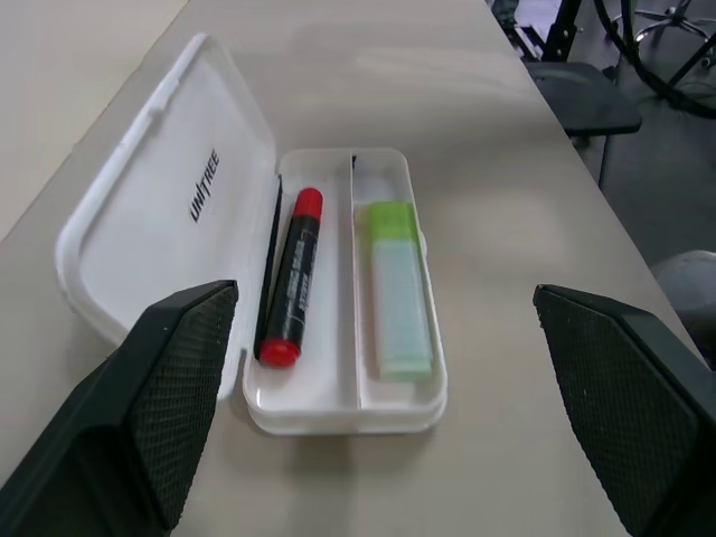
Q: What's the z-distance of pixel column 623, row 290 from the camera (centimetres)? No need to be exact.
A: 24cm
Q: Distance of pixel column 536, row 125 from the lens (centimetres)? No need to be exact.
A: 36cm
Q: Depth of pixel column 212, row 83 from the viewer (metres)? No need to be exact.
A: 0.23m
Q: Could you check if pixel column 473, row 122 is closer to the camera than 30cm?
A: No
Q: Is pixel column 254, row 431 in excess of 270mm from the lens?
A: No
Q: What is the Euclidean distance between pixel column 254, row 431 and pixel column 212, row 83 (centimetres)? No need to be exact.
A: 18cm
